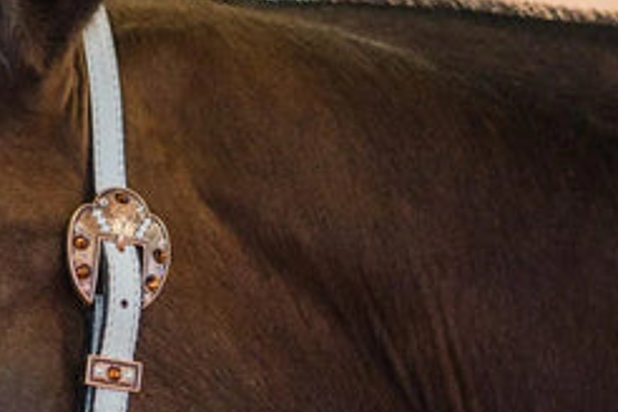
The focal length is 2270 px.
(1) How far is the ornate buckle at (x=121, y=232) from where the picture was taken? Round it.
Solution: about 92 cm
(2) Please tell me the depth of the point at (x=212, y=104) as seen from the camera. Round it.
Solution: about 96 cm
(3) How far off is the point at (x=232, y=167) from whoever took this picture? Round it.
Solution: about 95 cm
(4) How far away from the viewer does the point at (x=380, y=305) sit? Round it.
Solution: about 95 cm
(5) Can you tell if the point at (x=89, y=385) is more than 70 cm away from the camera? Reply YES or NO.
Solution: YES
